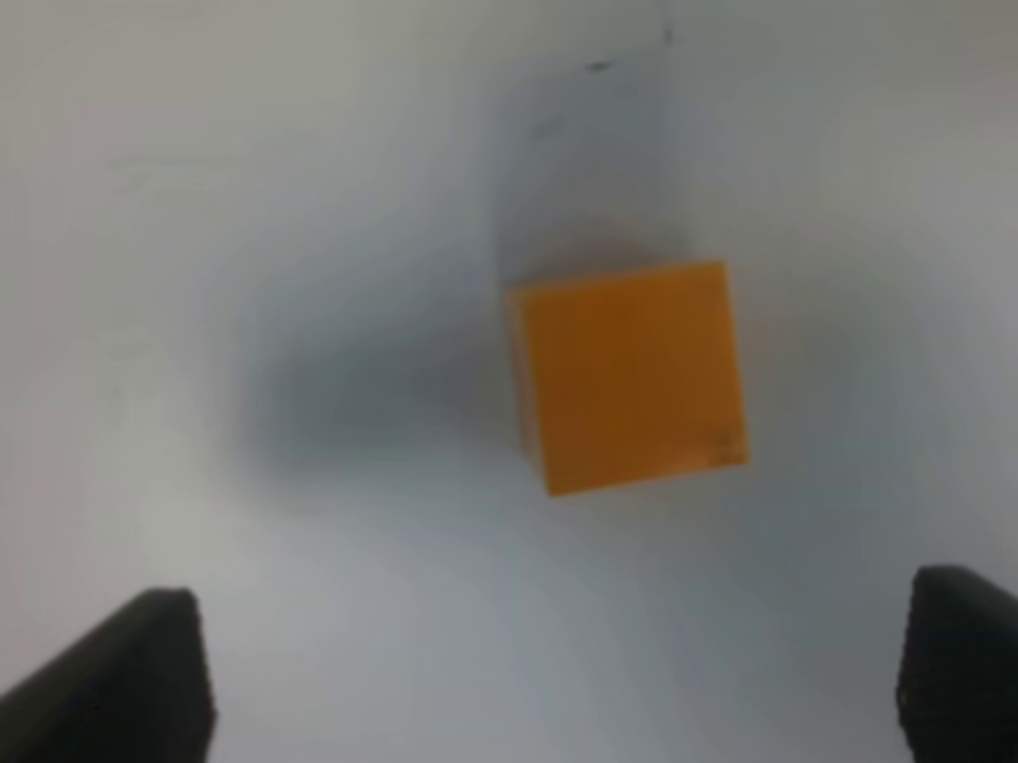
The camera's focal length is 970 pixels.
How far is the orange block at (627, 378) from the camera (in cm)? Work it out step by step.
Physical size ~ 3.9 cm
Edges: (613, 275), (642, 478)
Size in the image = sqrt((642 - 613)**2 + (478 - 275)**2) = 205 px
Distance from the camera = focal length * physical size / size in the image = 970 * 3.9 / 205 = 18.5 cm
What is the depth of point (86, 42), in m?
0.20
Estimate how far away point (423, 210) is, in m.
0.21
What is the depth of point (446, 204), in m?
0.22
